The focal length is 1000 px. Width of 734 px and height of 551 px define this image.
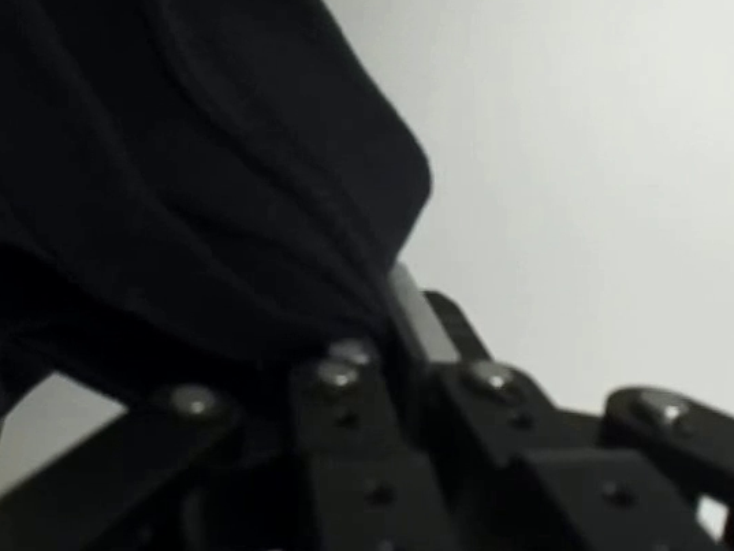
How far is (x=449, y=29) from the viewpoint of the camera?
1080 millimetres

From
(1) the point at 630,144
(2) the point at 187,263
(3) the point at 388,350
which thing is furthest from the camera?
(1) the point at 630,144

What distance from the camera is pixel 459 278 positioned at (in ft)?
3.460

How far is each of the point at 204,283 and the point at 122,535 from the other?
0.048 metres

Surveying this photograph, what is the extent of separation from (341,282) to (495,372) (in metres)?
0.026

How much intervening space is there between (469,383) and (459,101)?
95.3cm

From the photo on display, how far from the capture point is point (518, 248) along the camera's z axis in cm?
101.0

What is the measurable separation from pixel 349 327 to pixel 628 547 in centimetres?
5.9

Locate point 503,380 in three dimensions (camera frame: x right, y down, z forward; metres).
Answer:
(0.017, 0.013, 0.135)

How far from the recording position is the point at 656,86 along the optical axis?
928 millimetres

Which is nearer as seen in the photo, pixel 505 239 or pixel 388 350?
pixel 388 350

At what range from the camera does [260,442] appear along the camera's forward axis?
125 mm

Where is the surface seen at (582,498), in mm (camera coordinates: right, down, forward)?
(21, 22, 107)

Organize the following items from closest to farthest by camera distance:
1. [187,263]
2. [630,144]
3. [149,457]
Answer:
[149,457], [187,263], [630,144]

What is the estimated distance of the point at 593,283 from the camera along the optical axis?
3.137 ft

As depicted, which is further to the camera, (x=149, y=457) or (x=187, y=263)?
(x=187, y=263)

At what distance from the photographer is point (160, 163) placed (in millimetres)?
141

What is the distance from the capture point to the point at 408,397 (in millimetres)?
151

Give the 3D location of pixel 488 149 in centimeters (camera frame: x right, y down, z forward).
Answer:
(11.8, -12.7, 104.1)

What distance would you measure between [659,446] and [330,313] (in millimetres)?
47

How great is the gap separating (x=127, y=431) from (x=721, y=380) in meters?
0.828

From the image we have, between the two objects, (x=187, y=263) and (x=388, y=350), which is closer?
(x=187, y=263)

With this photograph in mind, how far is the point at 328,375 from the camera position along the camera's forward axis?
0.433 ft
